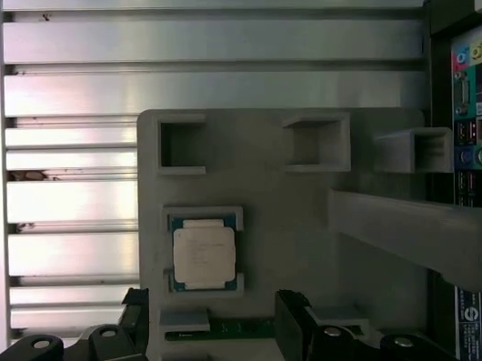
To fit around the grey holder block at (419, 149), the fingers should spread 0.03 m.
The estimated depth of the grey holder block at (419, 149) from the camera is 0.25 m.
